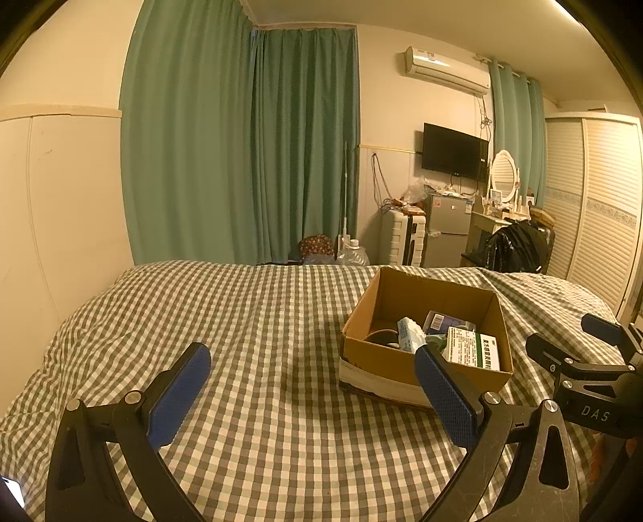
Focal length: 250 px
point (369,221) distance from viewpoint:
2.088m
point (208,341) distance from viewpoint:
0.375m
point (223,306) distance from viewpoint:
0.472m
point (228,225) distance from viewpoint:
1.386m
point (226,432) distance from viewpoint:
0.232m
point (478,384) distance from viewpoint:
0.209m
